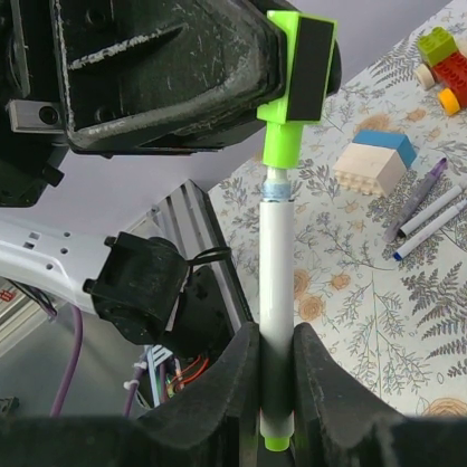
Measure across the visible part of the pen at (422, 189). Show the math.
Physical span ≈ 10.3 cm
Endpoints: (385, 241), (445, 160)
Span in the image = sqrt((445 - 385)^2 + (241 - 160)^2) = 101 px
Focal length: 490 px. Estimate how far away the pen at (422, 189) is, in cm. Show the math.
Distance from the camera = focal length * physical span / span in the image = 490 * 10.3 / 101 = 50.0 cm
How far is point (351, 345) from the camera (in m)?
0.43
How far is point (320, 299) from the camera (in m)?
0.48
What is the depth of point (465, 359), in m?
0.37
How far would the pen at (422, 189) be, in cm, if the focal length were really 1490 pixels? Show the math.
Distance from the camera = focal length * physical span / span in the image = 1490 * 10.3 / 101 = 152.0 cm
